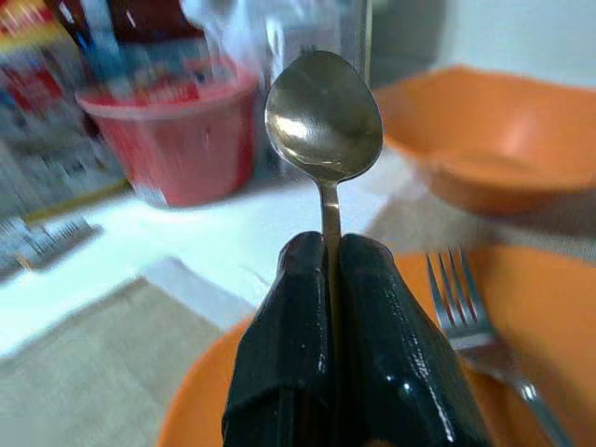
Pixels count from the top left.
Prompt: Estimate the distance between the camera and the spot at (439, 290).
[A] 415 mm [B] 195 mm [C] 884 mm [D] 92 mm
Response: B

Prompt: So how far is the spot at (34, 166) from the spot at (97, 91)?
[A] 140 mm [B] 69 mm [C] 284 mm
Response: B

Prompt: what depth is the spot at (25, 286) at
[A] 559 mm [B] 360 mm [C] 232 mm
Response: C

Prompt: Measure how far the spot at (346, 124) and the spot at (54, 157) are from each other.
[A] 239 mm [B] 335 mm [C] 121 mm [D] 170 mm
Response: A

